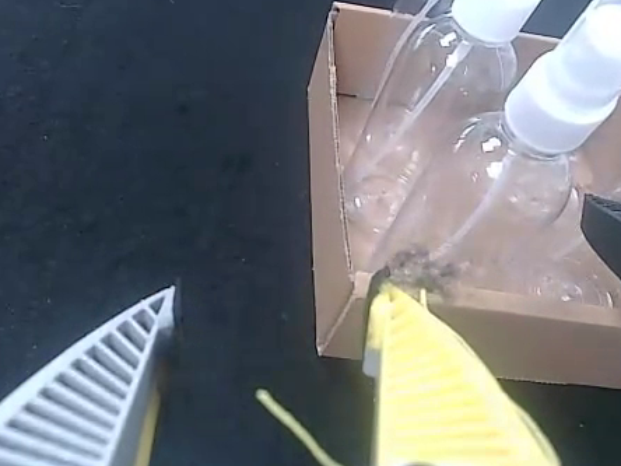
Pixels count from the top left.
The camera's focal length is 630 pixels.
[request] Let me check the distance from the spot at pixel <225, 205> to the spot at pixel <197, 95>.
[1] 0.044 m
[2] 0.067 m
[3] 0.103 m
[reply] [2]
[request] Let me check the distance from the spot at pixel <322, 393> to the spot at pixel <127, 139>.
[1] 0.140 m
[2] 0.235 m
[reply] [1]
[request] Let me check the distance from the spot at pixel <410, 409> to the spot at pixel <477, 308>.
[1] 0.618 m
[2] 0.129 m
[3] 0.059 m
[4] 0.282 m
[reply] [2]
